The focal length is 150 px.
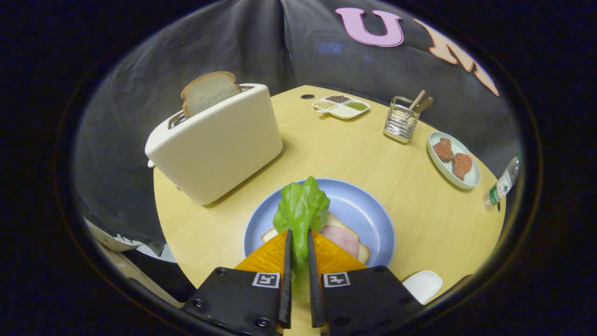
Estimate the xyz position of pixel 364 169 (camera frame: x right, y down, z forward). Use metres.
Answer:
(0.123, -0.010, 0.289)

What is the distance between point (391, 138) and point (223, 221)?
435 mm

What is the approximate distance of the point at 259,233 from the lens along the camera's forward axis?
20.3cm

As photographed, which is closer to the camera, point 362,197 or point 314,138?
point 362,197

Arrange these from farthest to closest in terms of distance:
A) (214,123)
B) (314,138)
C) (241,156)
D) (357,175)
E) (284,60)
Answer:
(284,60) > (314,138) > (357,175) > (241,156) > (214,123)

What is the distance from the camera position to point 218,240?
0.697 ft

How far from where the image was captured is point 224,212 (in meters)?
0.246

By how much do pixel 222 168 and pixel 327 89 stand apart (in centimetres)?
62.8

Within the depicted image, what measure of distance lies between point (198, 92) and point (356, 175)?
31.5 cm

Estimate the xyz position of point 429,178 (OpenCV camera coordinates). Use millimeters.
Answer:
(280, 12, 252)

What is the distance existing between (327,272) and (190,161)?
0.701ft

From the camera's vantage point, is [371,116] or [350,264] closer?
[350,264]

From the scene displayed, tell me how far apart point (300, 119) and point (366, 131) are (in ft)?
0.625

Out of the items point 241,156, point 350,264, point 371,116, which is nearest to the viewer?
point 350,264

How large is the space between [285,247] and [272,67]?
88.8 centimetres

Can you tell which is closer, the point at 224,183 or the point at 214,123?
the point at 214,123

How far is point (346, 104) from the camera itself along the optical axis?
44.2 cm

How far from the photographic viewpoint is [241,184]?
28.3 centimetres

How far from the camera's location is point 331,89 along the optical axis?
0.598m

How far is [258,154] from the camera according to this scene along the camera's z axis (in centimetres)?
26.4

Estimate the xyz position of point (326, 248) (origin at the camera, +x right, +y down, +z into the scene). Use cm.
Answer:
(1.9, 6.7, 10.6)

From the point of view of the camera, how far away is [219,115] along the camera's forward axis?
0.537ft

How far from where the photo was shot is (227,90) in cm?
17.9
